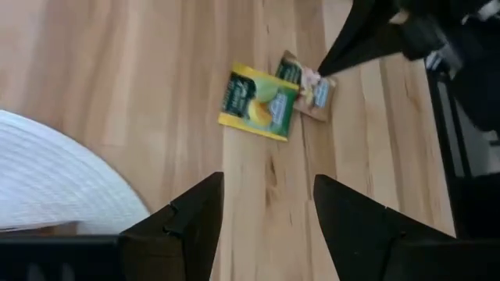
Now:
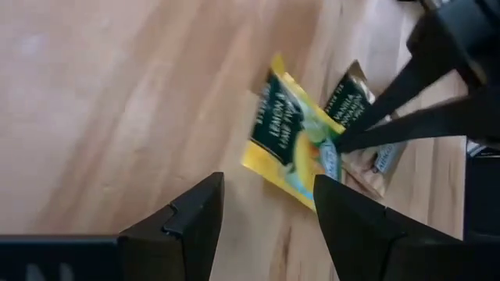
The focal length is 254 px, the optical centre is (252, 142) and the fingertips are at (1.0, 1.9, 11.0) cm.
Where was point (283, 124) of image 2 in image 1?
[240, 99]
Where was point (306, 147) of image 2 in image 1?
[257, 106]
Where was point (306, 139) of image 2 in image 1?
[257, 102]
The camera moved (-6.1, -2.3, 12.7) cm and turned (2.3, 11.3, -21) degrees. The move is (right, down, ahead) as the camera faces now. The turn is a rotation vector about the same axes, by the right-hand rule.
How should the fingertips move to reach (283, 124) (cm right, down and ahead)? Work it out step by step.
Same point in image 1: (240, 99)
Lens distortion: small
Corrected for the turn = (240, 99) rotated by (-2.3, -11.3, 21) degrees = (205, 98)
Shift in x = 205 − 283 = -78 px
Pixels from centre = 205 − 252 = -47 px
Depth = (focal length × move right − pixels from centre × move ahead) / shift = (254 × (-6.1) − (-47) × 12.7) / (-78) = (-1549.4 − (-596.9)) / (-78) = -952.5 / (-78) = 12.2 cm
Right of the camera = (x − centre x) × depth / focal length = (283 − 252) × 12.2 / 254 = 1.5 cm
Down from the camera = (y − centre y) × depth / focal length = (124 − 142) × 12.2 / 254 = -0.9 cm
Offset = (right, down, depth) − fingertips = (1.5, -0.9, 12.2) − (1.0, 1.9, 11.0) = (0.5, -2.8, 1.2) cm
Between the fingers? no
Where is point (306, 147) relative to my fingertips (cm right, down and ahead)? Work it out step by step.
Same point in image 1: (257, 106)
Lens distortion: small
Corrected for the turn = (257, 106) rotated by (-2.3, -11.3, 21) degrees = (219, 111)
Shift in x = 219 − 306 = -87 px
Pixels from centre = 219 − 252 = -33 px
Depth = (focal length × move right − pixels from centre × move ahead) / shift = (254 × (-6.1) − (-33) × 12.7) / (-87) = (-1549.4 − (-419.1)) / (-87) = -1130.3 / (-87) = 13.0 cm
Right of the camera = (x − centre x) × depth / focal length = (306 − 252) × 13.0 / 254 = 2.8 cm
Down from the camera = (y − centre y) × depth / focal length = (147 − 142) × 13.0 / 254 = 0.3 cm
Offset = (right, down, depth) − fingertips = (2.8, 0.3, 13.0) − (1.0, 1.9, 11.0) = (1.8, -1.6, 2.0) cm
Between the fingers? no
